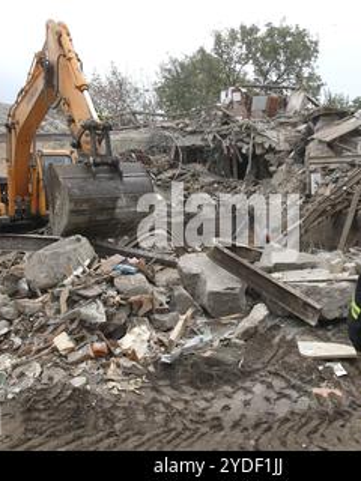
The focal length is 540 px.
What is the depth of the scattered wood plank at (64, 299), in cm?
571.5
